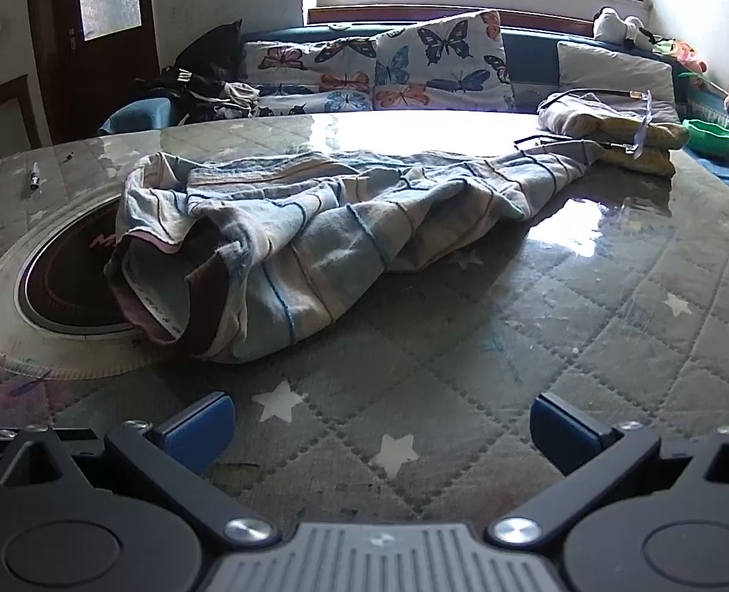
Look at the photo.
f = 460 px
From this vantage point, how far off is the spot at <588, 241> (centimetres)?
Roughly 30.6 centimetres from the viewpoint.
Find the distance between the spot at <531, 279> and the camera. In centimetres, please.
The spot at <531, 279> sits about 27.2 centimetres away.
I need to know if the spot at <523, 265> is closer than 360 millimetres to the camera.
yes
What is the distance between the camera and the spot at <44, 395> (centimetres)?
Maybe 20.4 centimetres.
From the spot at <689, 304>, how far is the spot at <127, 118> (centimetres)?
Straight line: 164.4 centimetres.
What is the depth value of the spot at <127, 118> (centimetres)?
135.3 centimetres, roughly.
